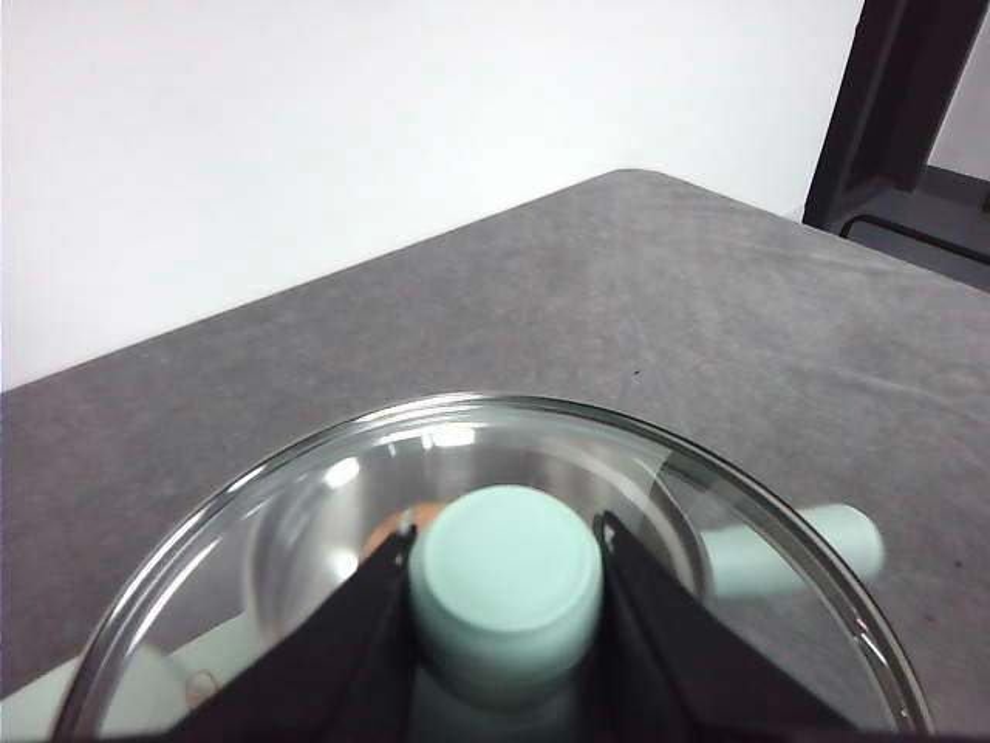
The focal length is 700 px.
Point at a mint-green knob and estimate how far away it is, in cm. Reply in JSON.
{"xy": [506, 564], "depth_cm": 10.6}
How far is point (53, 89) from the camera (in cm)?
44.5
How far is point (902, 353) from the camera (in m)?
0.604
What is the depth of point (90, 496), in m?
0.431
